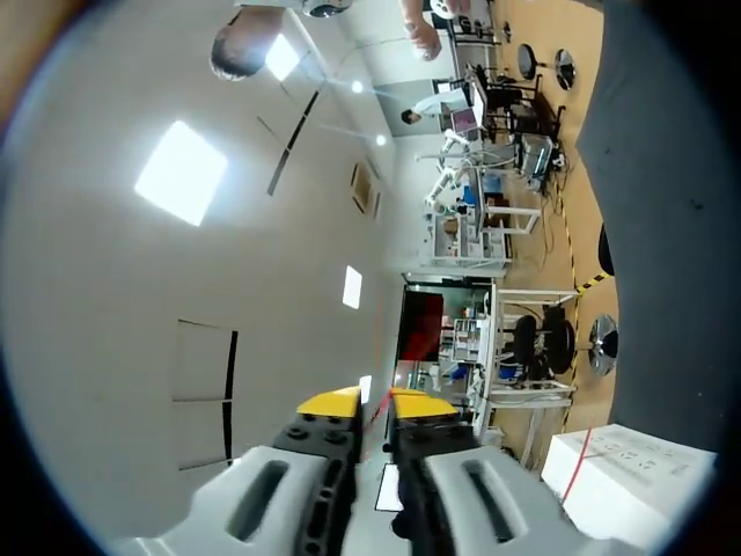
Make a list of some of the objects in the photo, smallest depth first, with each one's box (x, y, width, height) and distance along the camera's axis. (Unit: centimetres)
1. black round stool: [544, 319, 33, 56]; 105.8 cm
2. black round stool: [513, 315, 24, 51]; 129.1 cm
3. white workbench: [470, 284, 107, 154]; 140.4 cm
4. red display screen: [398, 291, 45, 70]; 210.1 cm
5. square ceiling light: [343, 265, 19, 44]; 373.9 cm
6. white cardboard box: [468, 243, 15, 15]; 414.2 cm

